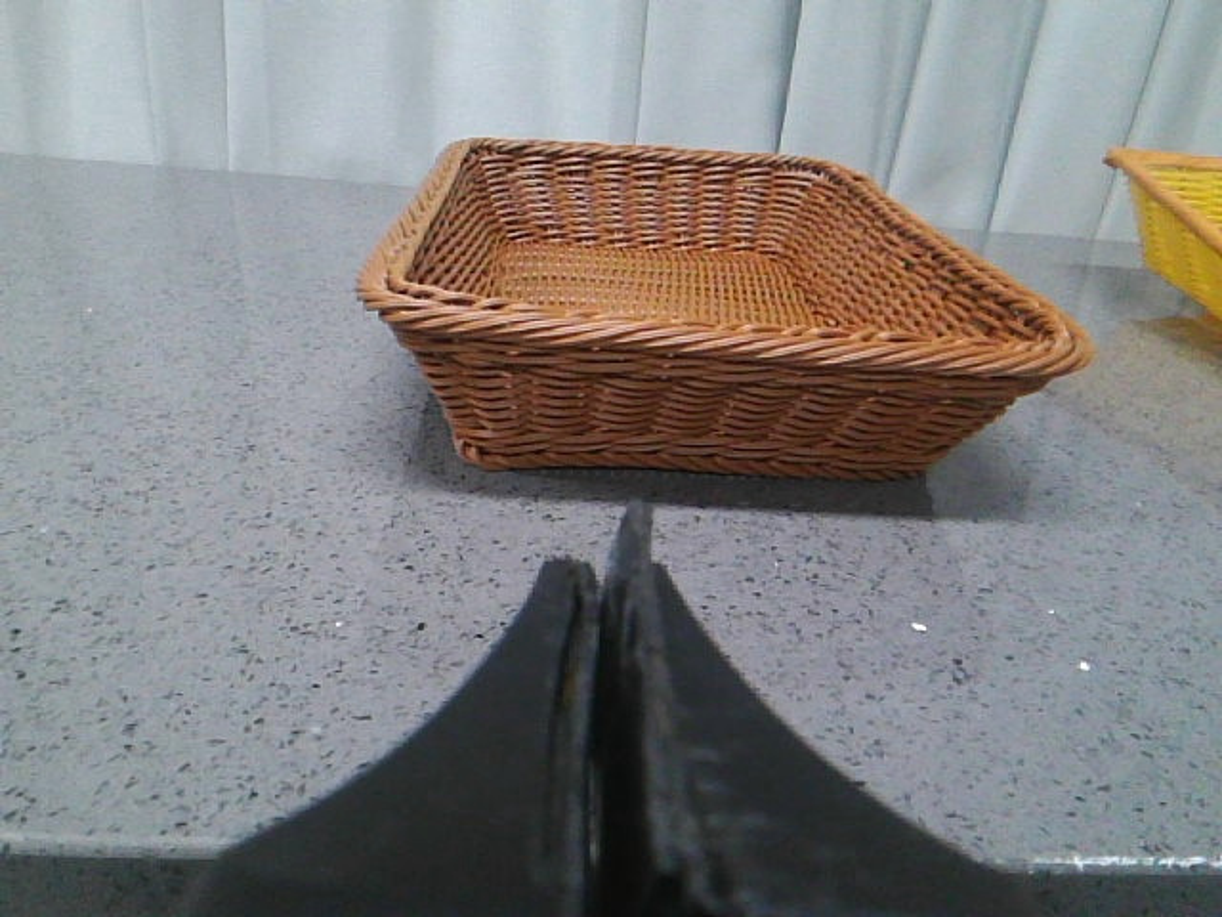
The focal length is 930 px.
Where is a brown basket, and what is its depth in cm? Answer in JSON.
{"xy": [707, 365], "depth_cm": 28.4}
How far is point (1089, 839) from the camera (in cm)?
20.1
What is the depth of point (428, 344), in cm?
28.2
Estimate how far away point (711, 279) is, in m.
0.526
